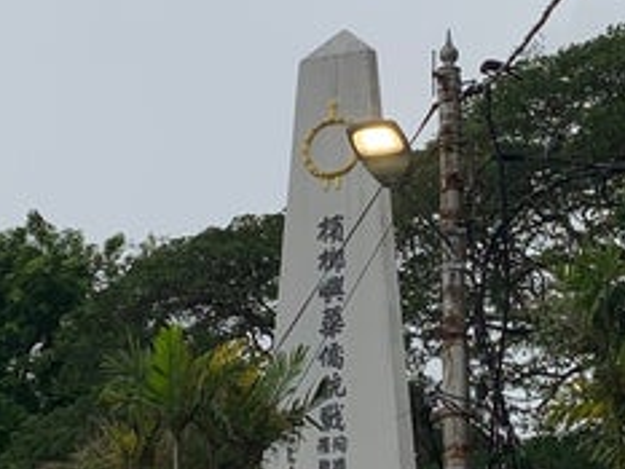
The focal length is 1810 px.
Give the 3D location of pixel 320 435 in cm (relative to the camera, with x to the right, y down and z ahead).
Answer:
(7, 174, 1568)

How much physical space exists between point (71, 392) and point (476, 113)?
915 centimetres

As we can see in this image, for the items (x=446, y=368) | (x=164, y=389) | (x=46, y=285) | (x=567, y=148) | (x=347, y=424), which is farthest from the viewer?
(x=46, y=285)

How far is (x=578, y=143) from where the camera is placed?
23283mm

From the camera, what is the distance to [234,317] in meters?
26.9

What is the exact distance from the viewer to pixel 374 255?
16142 mm

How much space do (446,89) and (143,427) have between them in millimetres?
2801

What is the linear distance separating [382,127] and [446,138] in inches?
56.6

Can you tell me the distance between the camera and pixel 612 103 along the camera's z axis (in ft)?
76.3

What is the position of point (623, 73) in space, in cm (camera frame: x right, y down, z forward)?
(407, -210, 2346)

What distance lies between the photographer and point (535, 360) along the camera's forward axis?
23.6 metres

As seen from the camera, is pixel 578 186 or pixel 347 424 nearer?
pixel 347 424

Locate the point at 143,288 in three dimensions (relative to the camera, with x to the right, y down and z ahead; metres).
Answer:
(-2.52, 0.80, 27.08)

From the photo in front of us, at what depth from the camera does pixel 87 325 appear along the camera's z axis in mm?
28443

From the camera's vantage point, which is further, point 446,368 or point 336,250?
point 336,250

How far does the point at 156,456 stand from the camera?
1043 cm

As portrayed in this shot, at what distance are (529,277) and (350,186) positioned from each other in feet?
21.3

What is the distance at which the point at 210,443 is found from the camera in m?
10.4

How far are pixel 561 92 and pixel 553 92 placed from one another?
11 cm

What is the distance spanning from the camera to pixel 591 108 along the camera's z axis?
2341 cm

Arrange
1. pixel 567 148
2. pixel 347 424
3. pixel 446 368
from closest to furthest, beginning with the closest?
pixel 446 368 → pixel 347 424 → pixel 567 148

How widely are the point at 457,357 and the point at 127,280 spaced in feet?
64.8

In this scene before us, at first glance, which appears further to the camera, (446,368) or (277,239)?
(277,239)
